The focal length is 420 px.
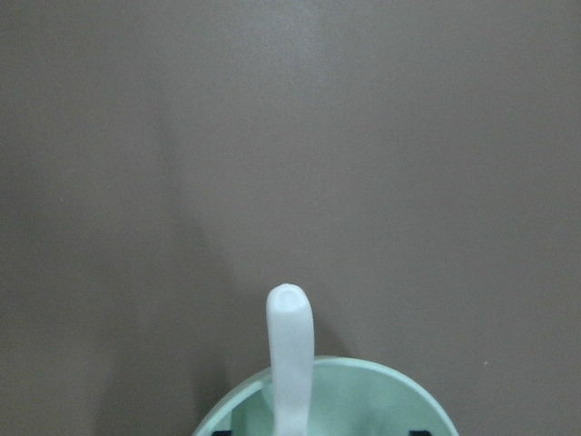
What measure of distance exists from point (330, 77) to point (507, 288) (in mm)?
163

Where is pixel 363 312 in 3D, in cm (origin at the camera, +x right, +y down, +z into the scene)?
(4.0, 5.1, 23.3)

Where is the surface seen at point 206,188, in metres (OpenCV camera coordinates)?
(-0.044, -0.017, 0.218)

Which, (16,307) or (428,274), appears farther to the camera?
(428,274)

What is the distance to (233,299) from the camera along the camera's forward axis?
0.713ft

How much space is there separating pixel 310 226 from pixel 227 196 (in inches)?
1.88

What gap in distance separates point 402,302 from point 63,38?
22.2 centimetres

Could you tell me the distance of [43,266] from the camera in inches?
7.77

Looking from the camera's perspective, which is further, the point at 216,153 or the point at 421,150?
the point at 421,150

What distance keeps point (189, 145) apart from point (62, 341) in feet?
0.367

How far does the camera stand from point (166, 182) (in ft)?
0.698

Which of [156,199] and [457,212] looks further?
[457,212]

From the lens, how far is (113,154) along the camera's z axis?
207 mm

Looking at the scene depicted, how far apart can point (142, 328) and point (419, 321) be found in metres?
0.150

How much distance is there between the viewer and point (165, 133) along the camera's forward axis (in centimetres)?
21.3

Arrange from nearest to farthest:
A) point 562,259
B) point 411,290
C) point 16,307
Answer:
point 16,307 → point 411,290 → point 562,259

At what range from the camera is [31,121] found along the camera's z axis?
199 mm

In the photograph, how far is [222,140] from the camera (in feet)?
0.724

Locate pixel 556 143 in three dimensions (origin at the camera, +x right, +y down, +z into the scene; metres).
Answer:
(0.169, -0.049, 0.268)

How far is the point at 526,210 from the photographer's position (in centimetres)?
26.0

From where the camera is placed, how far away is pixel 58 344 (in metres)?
0.198

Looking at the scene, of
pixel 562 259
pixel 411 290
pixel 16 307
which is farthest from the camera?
pixel 562 259

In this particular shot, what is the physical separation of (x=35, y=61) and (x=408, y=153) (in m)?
0.198
